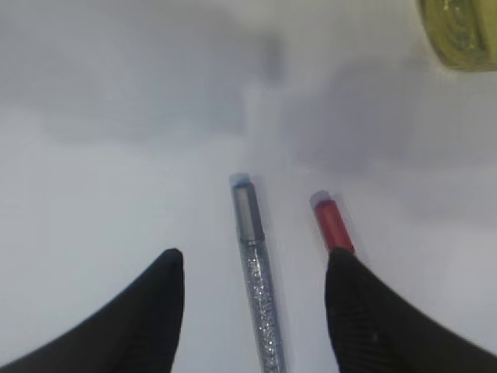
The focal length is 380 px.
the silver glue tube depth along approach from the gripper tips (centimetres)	8
